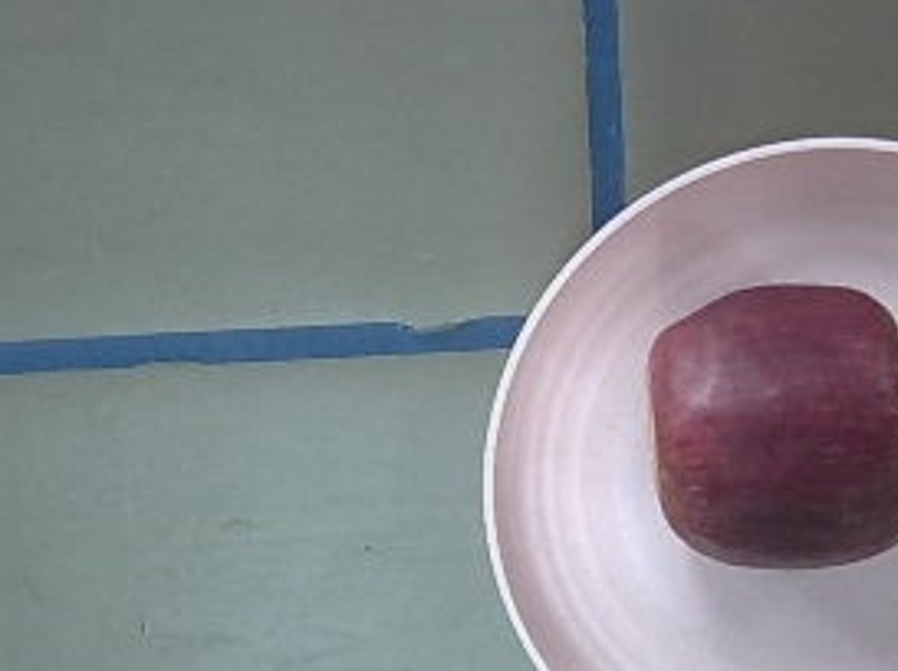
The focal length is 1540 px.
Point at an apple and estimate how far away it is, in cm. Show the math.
Pixel: (784, 429)
Edges: (774, 288), (798, 567)
Span in the image = √((798 - 774)² + (567 - 288)²) = 280 px
Physical span ≈ 7.2 cm
Distance = focal length × physical span / span in the image = 1540 × 7.2 / 280 = 39.6 cm
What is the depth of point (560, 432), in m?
0.447
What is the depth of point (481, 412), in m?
0.462
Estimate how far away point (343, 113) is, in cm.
44.7
